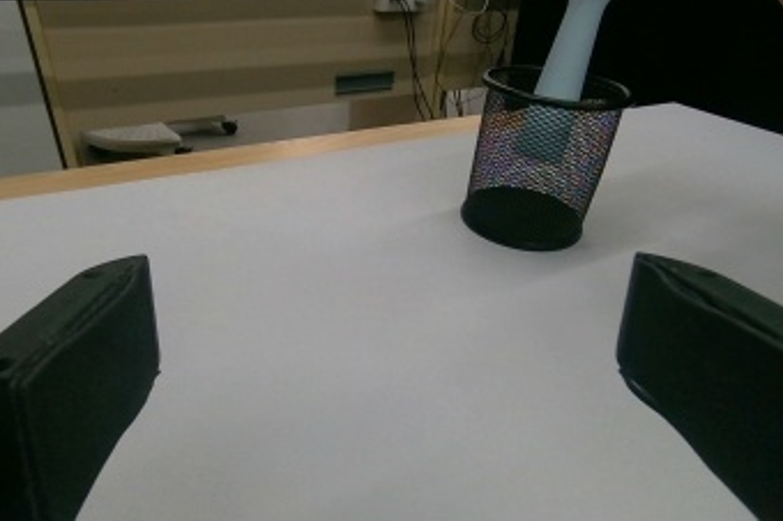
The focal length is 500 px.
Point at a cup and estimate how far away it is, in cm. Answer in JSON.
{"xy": [544, 134], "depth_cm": 28.7}
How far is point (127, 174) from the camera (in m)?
0.452
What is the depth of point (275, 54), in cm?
143.3
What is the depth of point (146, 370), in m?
0.086
